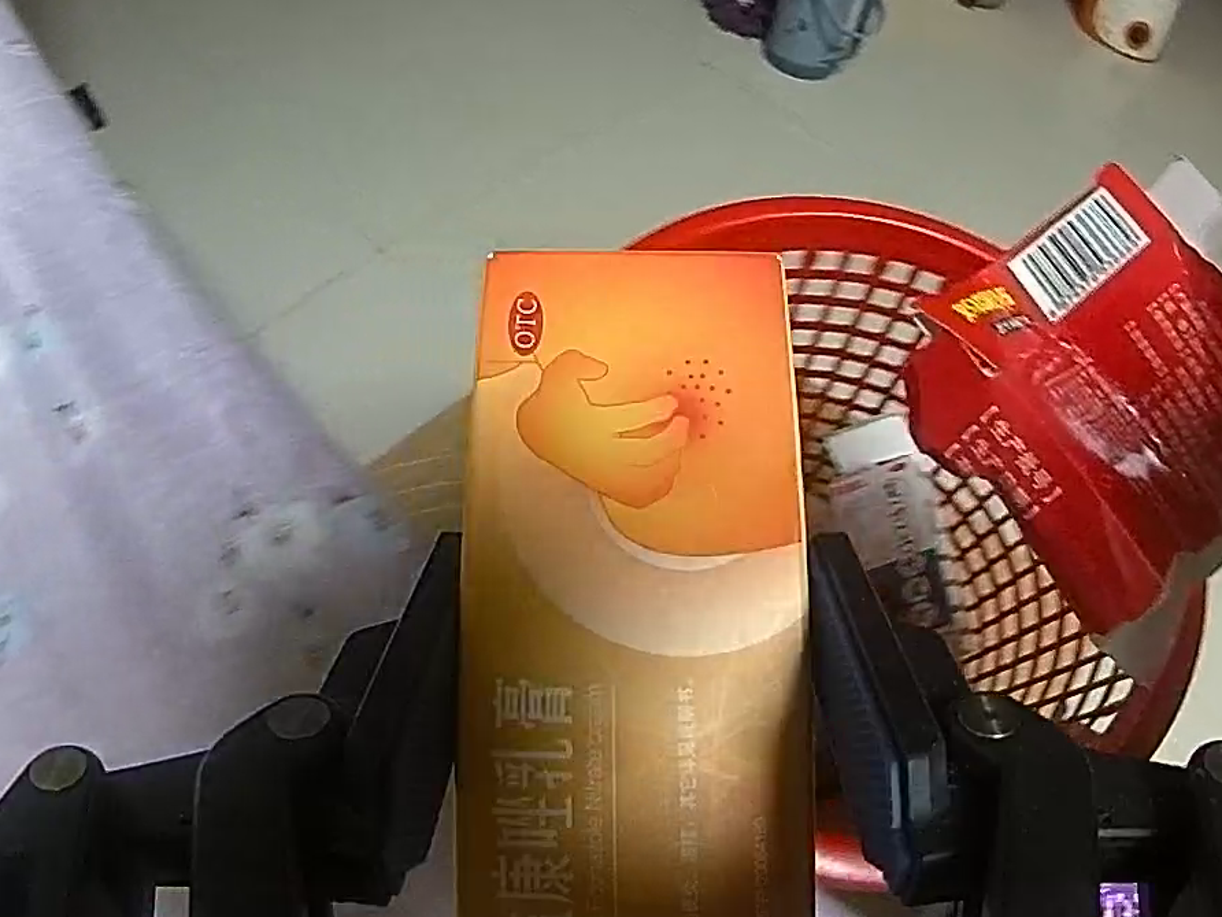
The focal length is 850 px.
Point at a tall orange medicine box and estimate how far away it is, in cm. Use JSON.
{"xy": [636, 577], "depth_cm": 10.5}
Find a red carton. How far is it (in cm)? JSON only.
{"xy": [1103, 399], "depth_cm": 15.3}
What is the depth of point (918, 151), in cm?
160.2
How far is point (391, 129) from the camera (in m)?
1.46
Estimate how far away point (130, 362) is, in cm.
23.4
